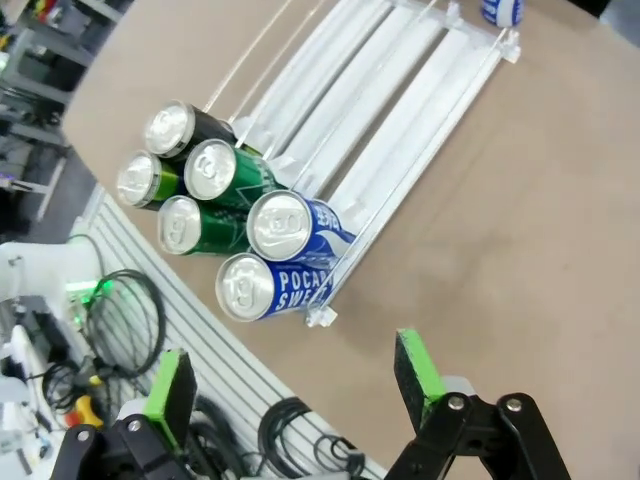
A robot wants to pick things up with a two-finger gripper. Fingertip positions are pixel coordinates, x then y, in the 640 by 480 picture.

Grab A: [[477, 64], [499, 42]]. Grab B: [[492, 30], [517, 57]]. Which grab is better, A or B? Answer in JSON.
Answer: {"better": "B", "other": "finger_hits_object"}

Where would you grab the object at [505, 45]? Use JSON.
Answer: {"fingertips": [[489, 58], [526, 34]]}

